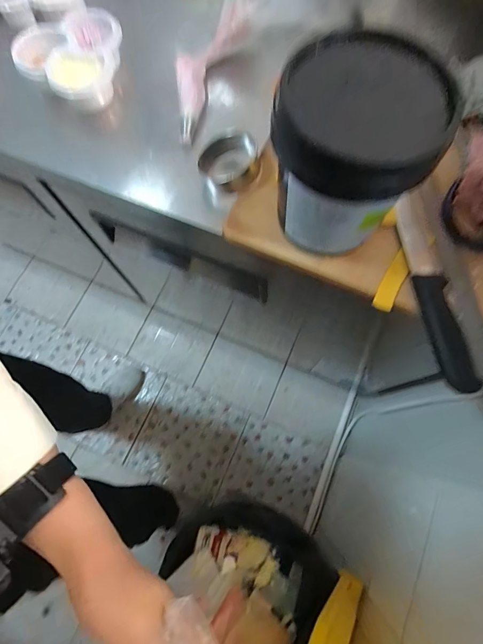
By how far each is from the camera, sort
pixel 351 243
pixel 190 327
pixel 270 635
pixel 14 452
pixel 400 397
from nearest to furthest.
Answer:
pixel 14 452
pixel 351 243
pixel 270 635
pixel 400 397
pixel 190 327

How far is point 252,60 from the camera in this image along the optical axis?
0.514 meters

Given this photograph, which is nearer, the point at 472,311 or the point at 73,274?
the point at 472,311

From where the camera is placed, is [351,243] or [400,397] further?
[400,397]

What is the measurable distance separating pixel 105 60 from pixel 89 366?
0.922 metres

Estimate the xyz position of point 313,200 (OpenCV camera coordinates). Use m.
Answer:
(0.062, -0.106, 0.303)

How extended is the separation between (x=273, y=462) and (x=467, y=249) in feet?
2.786

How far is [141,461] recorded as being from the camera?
1.074m

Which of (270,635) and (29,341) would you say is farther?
(29,341)

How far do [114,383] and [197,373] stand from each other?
0.860 ft

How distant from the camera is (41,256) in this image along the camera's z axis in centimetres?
125.0

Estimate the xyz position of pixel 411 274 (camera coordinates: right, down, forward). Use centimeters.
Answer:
(18.4, -5.2, 37.7)

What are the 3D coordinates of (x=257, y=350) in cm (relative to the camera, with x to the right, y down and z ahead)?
(5.0, 9.0, 111.5)

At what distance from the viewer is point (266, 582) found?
0.620 m

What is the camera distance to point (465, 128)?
1.405ft

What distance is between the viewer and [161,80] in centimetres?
68.1

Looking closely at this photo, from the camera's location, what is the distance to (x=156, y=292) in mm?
1148

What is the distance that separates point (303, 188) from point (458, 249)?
216mm

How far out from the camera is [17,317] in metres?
1.197

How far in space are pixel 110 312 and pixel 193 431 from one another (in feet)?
1.579

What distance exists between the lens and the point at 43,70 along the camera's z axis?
0.446 m

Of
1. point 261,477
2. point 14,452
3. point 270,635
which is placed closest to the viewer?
point 14,452

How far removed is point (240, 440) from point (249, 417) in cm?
7.3
